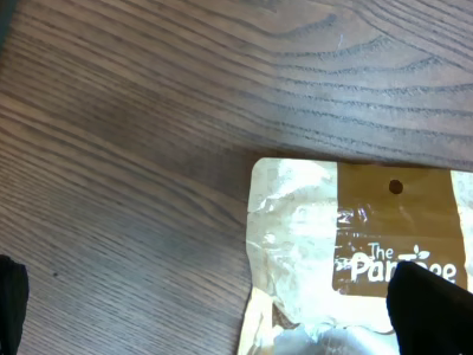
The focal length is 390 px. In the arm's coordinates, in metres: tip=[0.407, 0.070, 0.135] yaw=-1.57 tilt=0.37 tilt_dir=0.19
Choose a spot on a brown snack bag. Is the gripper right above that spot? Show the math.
Brown snack bag: pixel (347, 219)
Where the gripper would land: (217, 176)
Gap right in the picture ≈ 0.066 m
Gap up in the picture ≈ -0.012 m
Picture right, in the arm's axes = (cos(yaw), sin(yaw)) = (cos(-1.57), sin(-1.57)) = (0.001, -1.000)
Picture up, in the arm's axes = (-sin(yaw), cos(yaw)) = (1.000, 0.001)
Move = gap right * picture right + gap up * picture up = 0.066 * (0.001, -1.000) + (-0.012) * (1.000, 0.001) = (-0.012, -0.066) m
Goal = tip + move = (0.407, 0.070) + (-0.012, -0.066) = (0.395, 0.004) m
Length of the move = sqrt((-0.012)^2 + (-0.066)^2) = 0.067 m
Lined up (within 0.02 m)? 0.067 >= 0.02, so no
